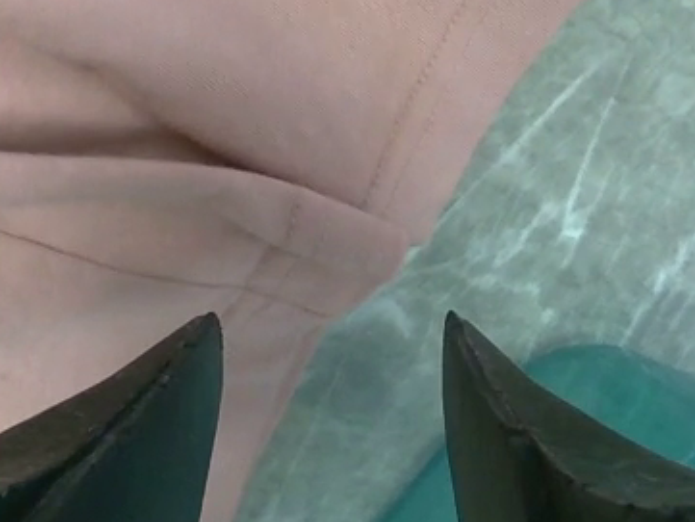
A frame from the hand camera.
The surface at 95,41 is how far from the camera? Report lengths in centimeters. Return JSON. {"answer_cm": 13.3}
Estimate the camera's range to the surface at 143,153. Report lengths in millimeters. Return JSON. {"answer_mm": 150}
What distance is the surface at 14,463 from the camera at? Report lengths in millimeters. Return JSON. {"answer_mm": 78}
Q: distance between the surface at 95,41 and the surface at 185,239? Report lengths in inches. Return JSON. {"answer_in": 1.7}
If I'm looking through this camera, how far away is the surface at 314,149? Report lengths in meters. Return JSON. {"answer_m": 0.162}
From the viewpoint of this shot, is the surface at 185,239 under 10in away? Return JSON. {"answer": true}
